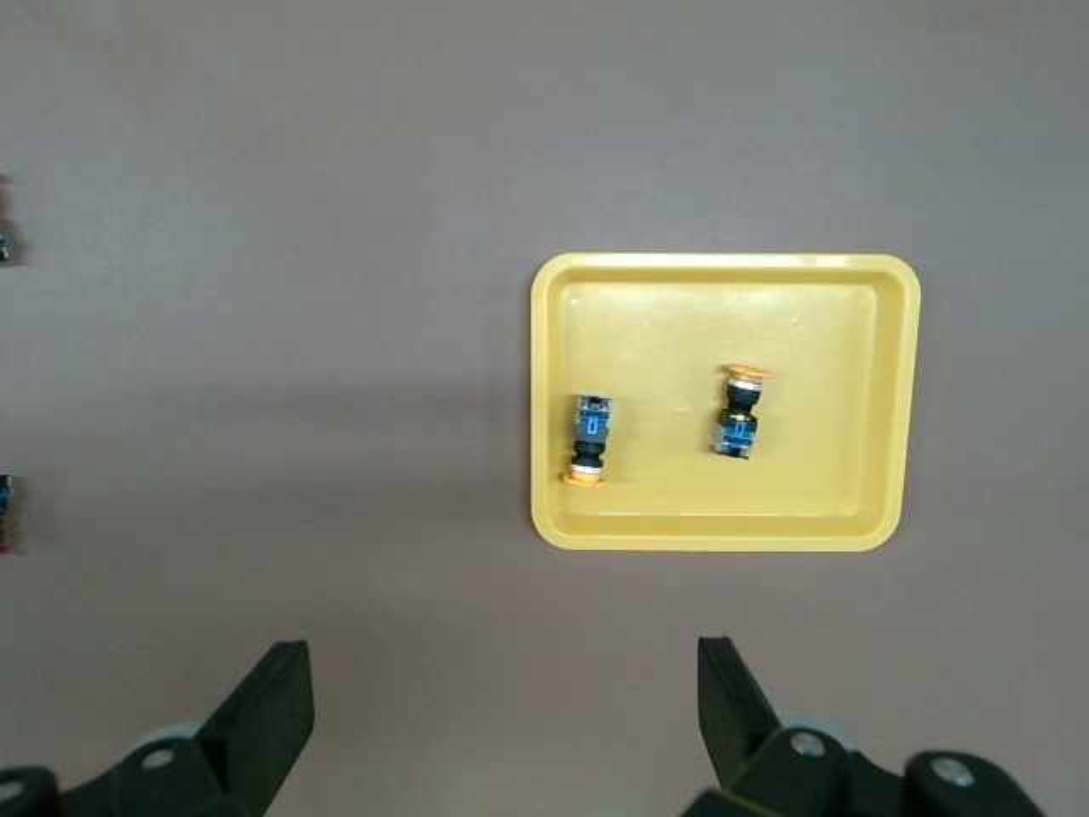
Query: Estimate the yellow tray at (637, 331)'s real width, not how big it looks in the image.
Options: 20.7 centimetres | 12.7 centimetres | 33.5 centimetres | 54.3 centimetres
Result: 33.5 centimetres
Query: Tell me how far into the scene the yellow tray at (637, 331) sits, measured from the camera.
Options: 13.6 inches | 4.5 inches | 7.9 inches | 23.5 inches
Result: 23.5 inches
